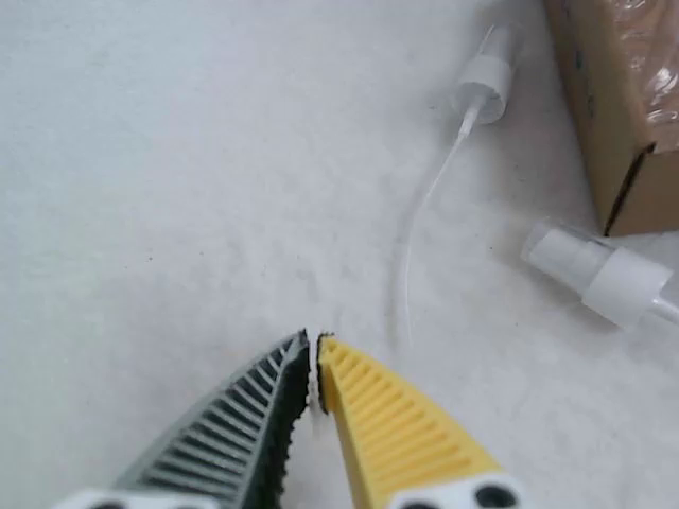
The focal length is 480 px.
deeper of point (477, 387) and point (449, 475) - point (477, 387)
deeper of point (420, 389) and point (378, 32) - point (378, 32)
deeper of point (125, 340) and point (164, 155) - point (164, 155)
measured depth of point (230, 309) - 199mm
